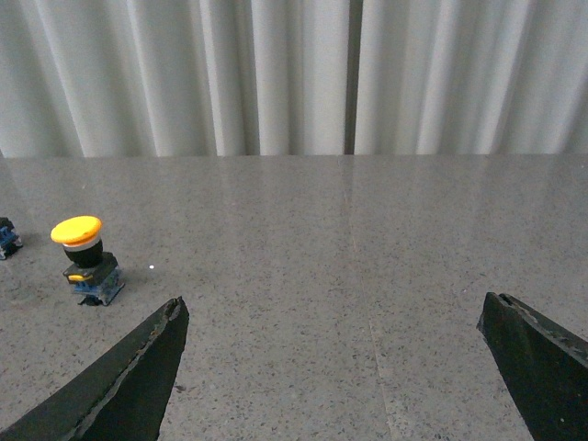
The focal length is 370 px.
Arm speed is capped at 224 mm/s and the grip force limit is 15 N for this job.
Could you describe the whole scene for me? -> A speckled grey surface stretches back to a pale, pleated curtain-like backdrop. On the left stands a small dark object with a round yellow-orange top, and another dark object is partly cut off at the left edge. Two black gripper fingers reach in from the lower left and the right side.
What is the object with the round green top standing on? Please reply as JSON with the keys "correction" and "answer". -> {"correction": "The round top is yellow-orange, not green.", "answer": "It is standing on a speckled grey surface."}
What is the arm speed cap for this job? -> 224 mm/s
Camera-to-yellow button at (84, 260) range in inches? No need to be exact. -> 12 inches.
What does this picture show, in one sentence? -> It shows a gripper's view of a mostly empty speckled grey surface, with a couple of small dark objects on the left and a pale pleated backdrop behind.
